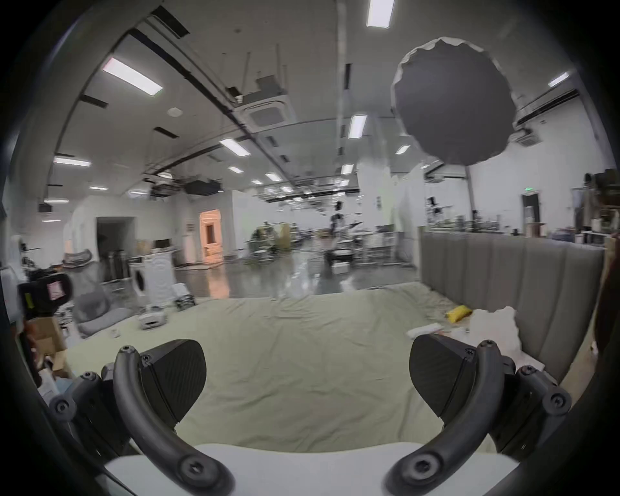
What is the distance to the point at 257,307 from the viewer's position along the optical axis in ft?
3.47

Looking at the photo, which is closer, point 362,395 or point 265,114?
point 362,395

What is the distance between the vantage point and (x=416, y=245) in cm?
298.4

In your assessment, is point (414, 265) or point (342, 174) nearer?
point (414, 265)

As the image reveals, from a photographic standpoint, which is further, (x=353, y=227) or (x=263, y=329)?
(x=353, y=227)

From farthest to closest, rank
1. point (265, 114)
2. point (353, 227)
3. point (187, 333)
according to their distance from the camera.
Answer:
point (353, 227) → point (265, 114) → point (187, 333)

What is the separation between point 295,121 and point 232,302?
12.374 feet

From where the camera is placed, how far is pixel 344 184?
289.31 inches

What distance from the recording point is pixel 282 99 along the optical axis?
2551 millimetres

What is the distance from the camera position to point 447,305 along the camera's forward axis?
704mm

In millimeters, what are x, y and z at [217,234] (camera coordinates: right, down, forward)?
(-3888, -588, 7099)

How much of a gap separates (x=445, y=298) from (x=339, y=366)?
2.264 ft

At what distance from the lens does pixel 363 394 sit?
0.37 meters

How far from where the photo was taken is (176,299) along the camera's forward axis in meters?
1.05

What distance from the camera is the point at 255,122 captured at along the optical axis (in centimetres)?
311.8

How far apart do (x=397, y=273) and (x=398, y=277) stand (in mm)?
324

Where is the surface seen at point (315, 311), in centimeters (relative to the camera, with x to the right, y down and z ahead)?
(2.9, 33.5, 93.4)

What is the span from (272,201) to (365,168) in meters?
4.03

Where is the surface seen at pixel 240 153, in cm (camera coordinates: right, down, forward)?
(-207.7, -282.9, 475.0)

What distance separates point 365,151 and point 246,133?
13.410 ft

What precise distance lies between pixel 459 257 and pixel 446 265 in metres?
0.12

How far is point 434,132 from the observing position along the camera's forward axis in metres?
0.81

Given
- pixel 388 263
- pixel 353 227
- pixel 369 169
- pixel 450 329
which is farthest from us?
pixel 369 169
